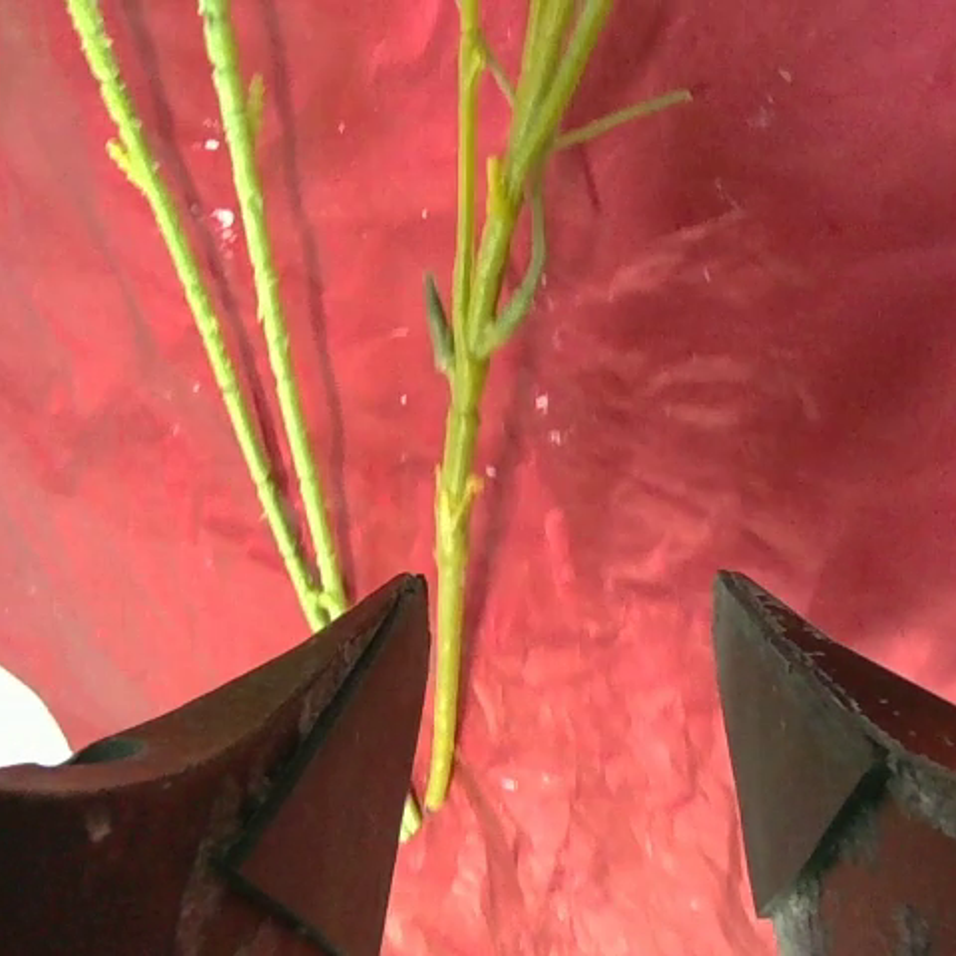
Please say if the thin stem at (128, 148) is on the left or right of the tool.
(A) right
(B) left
(B)
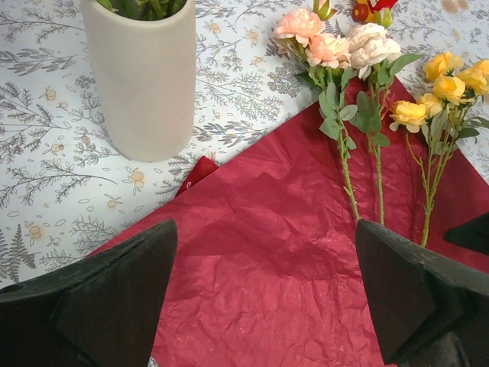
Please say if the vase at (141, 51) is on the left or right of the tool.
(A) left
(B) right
(A)
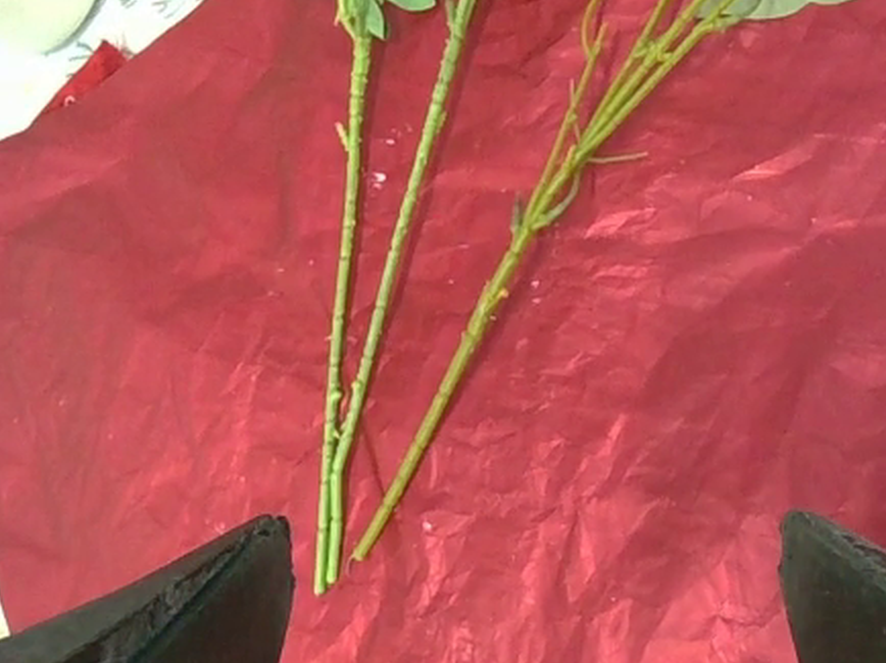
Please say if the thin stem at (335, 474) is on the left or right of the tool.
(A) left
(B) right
(A)
